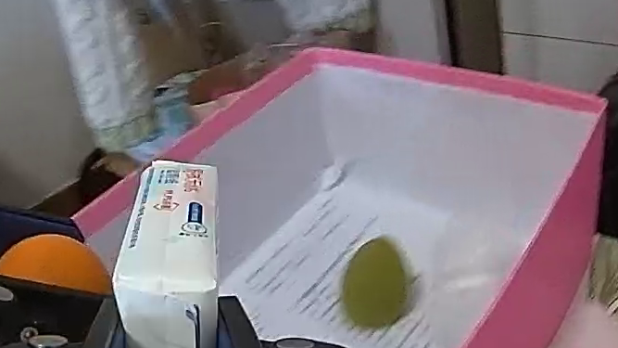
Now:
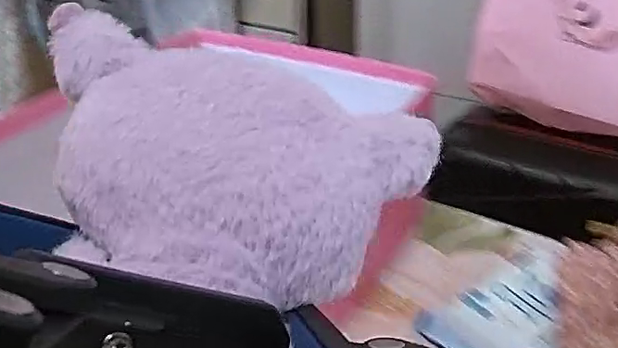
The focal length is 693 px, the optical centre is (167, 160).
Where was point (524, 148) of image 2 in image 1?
out of view
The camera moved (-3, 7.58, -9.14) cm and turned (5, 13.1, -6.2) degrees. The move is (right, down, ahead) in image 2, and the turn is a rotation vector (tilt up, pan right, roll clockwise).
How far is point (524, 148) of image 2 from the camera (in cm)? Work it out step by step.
Same point in image 1: out of view, so can't triangulate
Depth by eye ≈ 85.9 cm
